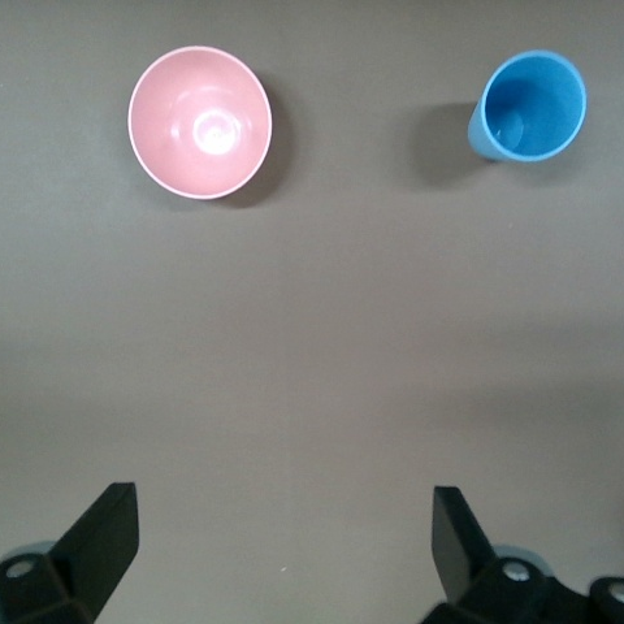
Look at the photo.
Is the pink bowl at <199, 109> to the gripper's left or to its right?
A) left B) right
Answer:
A
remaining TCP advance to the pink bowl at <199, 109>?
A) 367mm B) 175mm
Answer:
A
